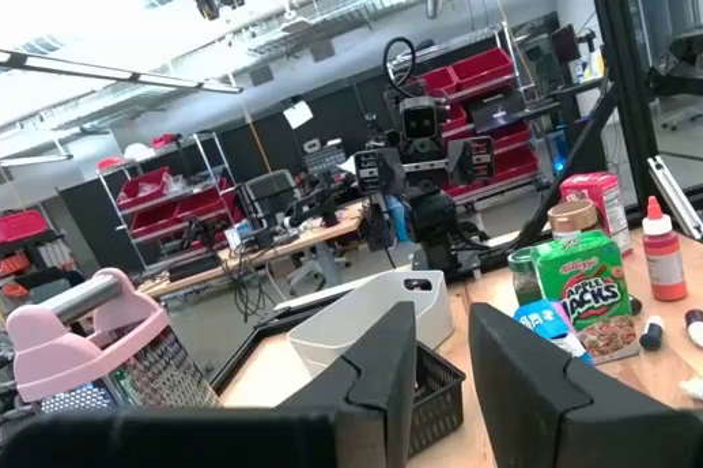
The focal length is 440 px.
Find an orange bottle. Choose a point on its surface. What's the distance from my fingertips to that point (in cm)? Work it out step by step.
Where the fingertips would meet: pixel (444, 325), depth ≈ 11.0 cm
Orange bottle: pixel (661, 237), depth ≈ 47.7 cm
Forward = object depth - fingertip depth = 47.7 - 11.0 = 36.7 cm
Right of the fingertips ≈ 27.2 cm
Down from the fingertips ≈ -3.1 cm
Total distance = √(forward² + right² + down²) = √(36.7² + 27.2² + (-3.1)²) = 45.8 cm
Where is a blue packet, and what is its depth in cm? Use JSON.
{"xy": [540, 314], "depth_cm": 29.6}
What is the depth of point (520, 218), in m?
4.002
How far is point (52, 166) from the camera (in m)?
4.653
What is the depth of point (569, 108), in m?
3.803
